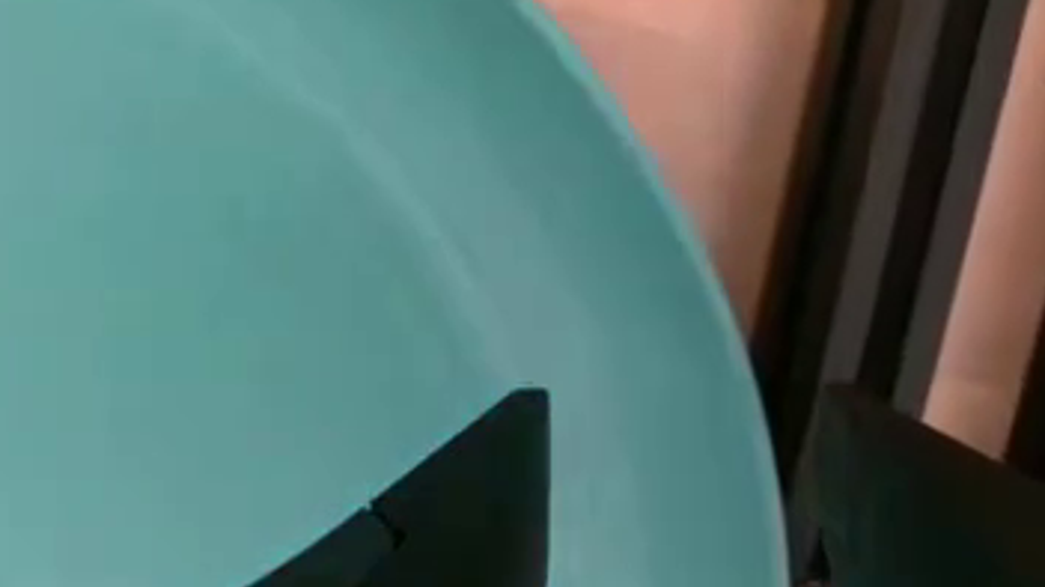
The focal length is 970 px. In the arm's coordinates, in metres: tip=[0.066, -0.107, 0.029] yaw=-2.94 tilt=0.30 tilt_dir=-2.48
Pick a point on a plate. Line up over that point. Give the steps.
Plate: pixel (141, 174)
Spot straight below the gripper: (581, 320)
Gap right in the image ≈ -0.062 m
Gap up in the image ≈ 0.023 m
Image right, in the arm's axes = (cos(yaw), sin(yaw)) = (cos(-2.94), sin(-2.94)) = (-0.980, -0.200)
Image up, in the arm's axes = (-sin(yaw), cos(yaw)) = (0.200, -0.980)
Move = gap right × image right + gap up × image up = -0.062 × (-0.980, -0.200) + 0.023 × (0.200, -0.980) = (0.065, -0.010) m
New position = tip + move = (0.066, -0.107) + (0.065, -0.010) = (0.131, -0.117) m
Distance to move = √(0.065² + (-0.010)²) = 0.066 m
Lined up to begin with (within 0.02 m)? 0.066 ≥ 0.02, so no
